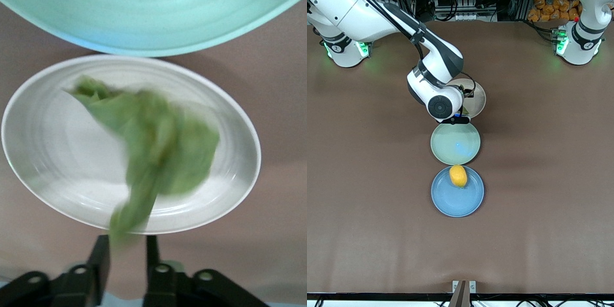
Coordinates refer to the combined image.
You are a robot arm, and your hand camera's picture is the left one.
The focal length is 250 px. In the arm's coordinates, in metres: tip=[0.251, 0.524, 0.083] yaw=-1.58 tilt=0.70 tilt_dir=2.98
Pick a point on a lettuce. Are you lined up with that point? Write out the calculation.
Lettuce: at (155, 145)
Where the gripper would land if lowered straight down: (134, 199)
Error right in the picture ≈ 0.014 m
Error up in the picture ≈ 0.038 m
Picture right, in the arm's axes = (cos(yaw), sin(yaw)) = (cos(-1.58), sin(-1.58)) = (-0.009, -1.000)
Picture up, in the arm's axes = (-sin(yaw), cos(yaw)) = (1.000, -0.009)
Move = error right · picture right + error up · picture up = 0.014 · (-0.009, -1.000) + 0.038 · (1.000, -0.009) = (0.038, -0.014) m
Target = tip + move = (0.251, 0.524) + (0.038, -0.014) = (0.289, 0.510) m
Length of the move = √(0.038² + (-0.014)²) = 0.040 m
Lined up (within 0.02 m)? 0.040 ≥ 0.02, so no
